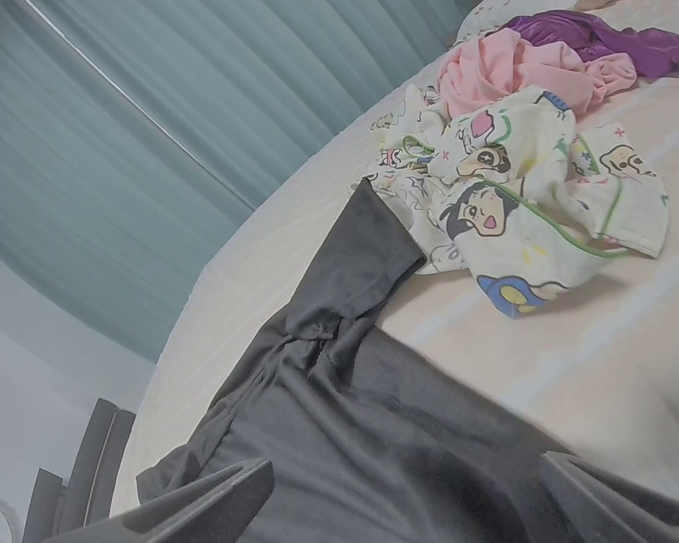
### What is the depth value of the spot at column 419, row 158 (inches)?
10.6

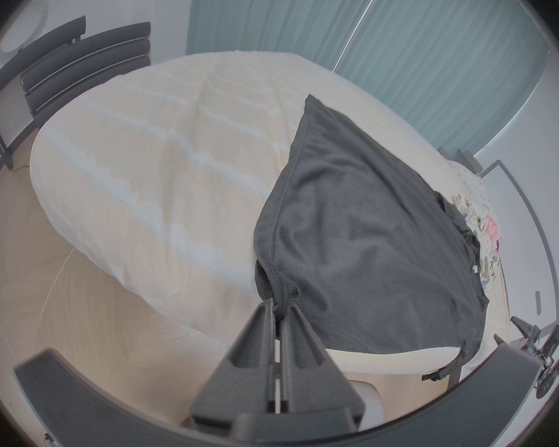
### What is the depth value of the spot at column 217, row 310 (inches)?
4.1

